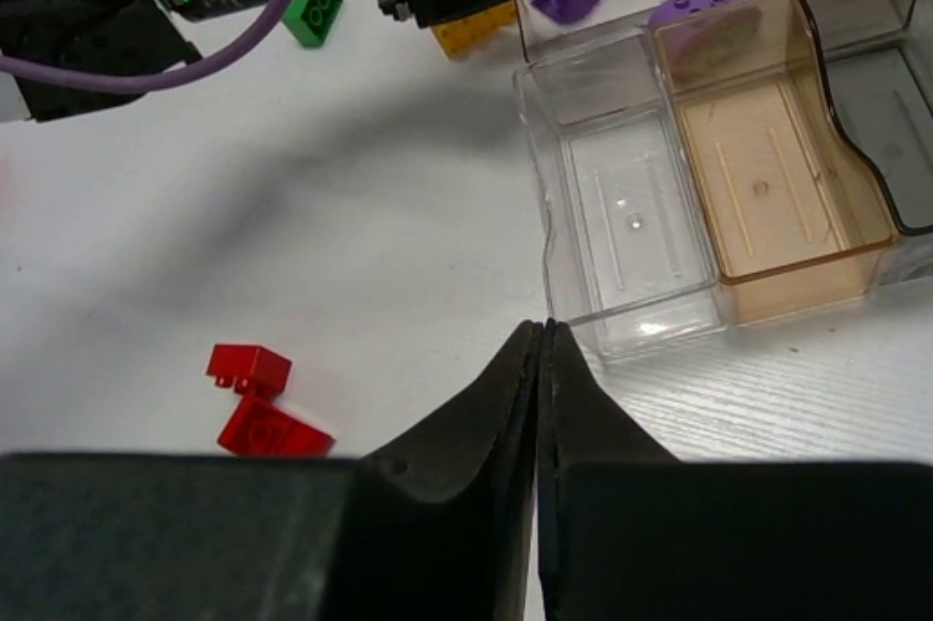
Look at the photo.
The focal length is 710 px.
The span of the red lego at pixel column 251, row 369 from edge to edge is 1in.
